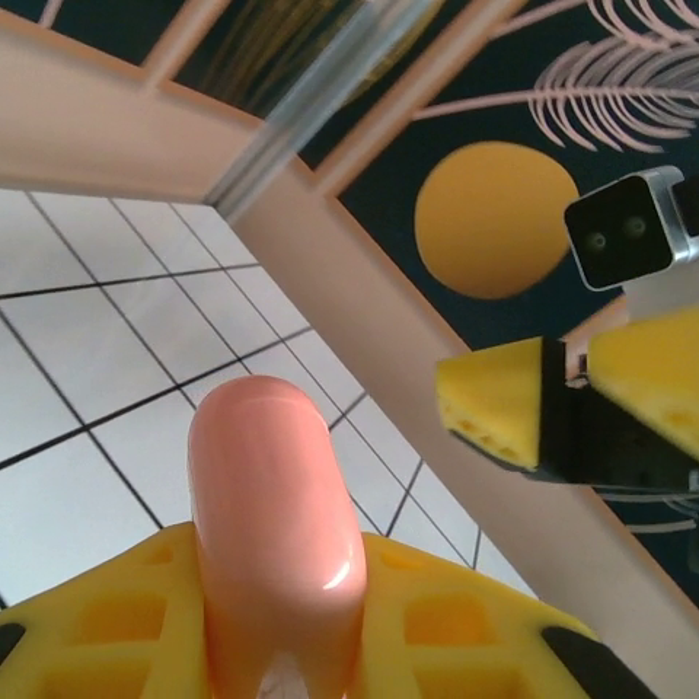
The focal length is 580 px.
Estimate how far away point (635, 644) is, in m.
0.676
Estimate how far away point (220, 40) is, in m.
0.519
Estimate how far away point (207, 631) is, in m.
0.067
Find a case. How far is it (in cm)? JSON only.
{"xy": [274, 524], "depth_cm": 6.7}
